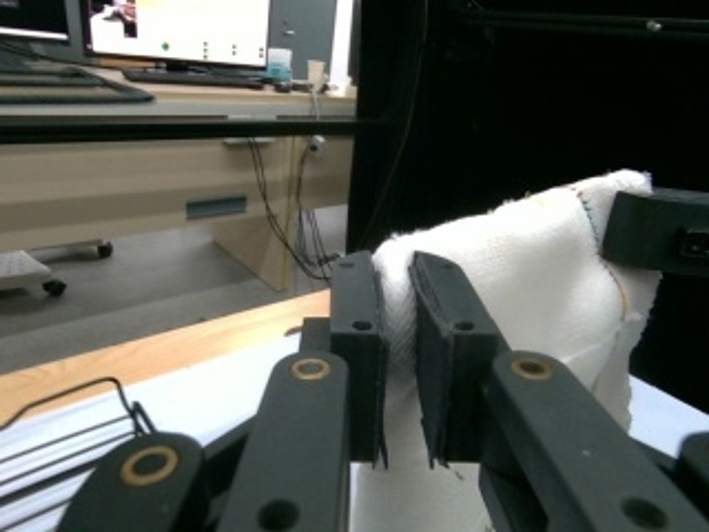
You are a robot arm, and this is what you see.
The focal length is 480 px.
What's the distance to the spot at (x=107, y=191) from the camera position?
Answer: 1.34 meters
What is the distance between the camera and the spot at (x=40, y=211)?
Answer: 1.25 meters
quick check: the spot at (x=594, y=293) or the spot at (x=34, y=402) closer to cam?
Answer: the spot at (x=594, y=293)
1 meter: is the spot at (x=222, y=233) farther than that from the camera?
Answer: yes
